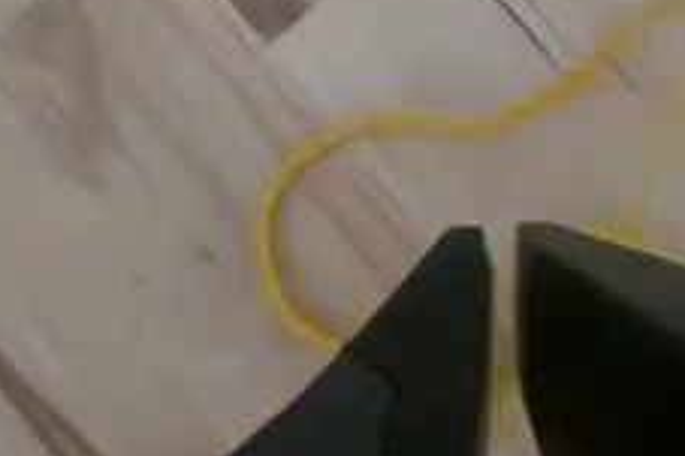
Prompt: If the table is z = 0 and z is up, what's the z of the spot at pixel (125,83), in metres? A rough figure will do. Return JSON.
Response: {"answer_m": 0.00}

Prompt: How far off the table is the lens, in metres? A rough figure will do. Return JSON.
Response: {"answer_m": 0.16}

